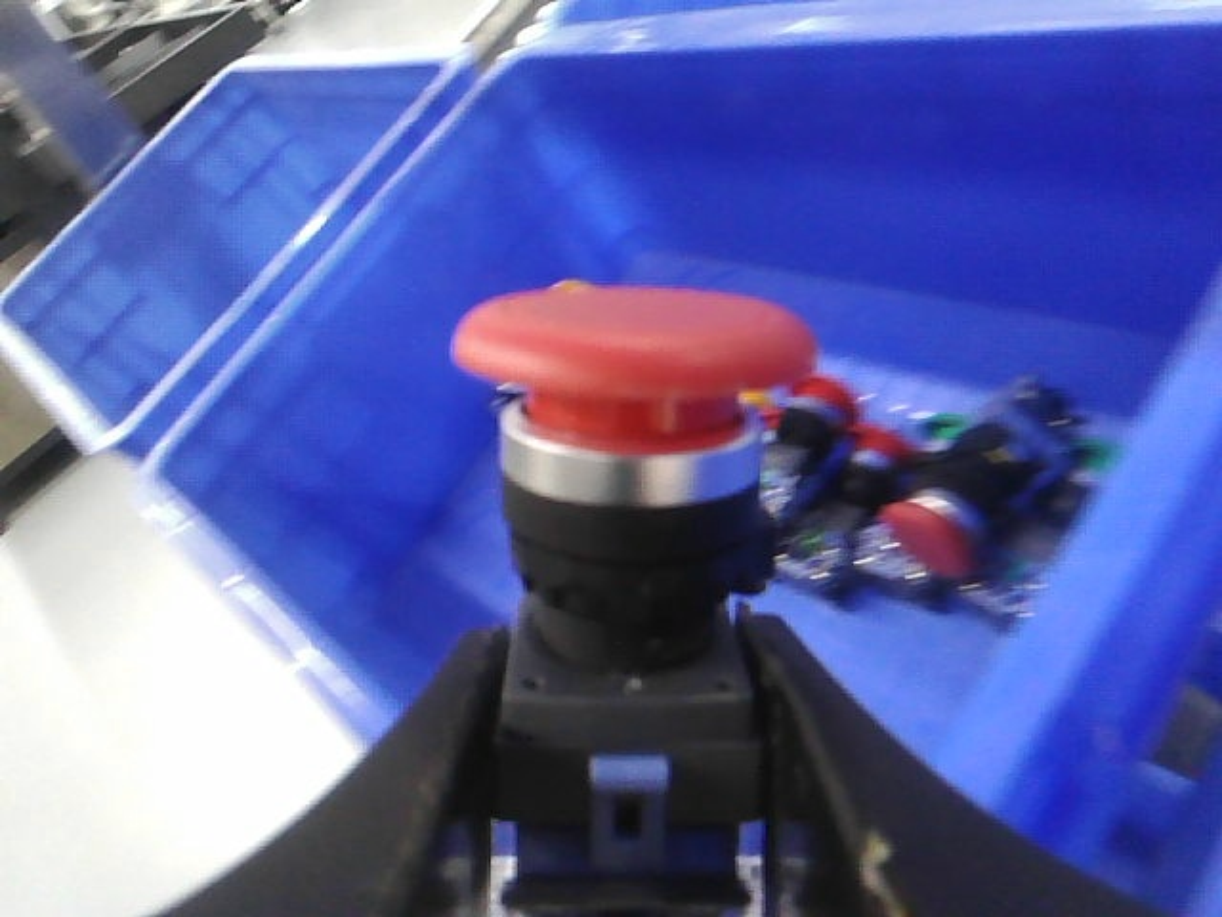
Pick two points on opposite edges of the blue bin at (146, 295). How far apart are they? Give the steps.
Actual size ≈ 32.5 cm
Edges: (47, 404), (350, 62)
Size in the image = √((350 - 47)² + (404 - 62)²) = 457 px
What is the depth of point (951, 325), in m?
0.468
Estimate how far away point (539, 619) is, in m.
0.102
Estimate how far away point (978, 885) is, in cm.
6.3
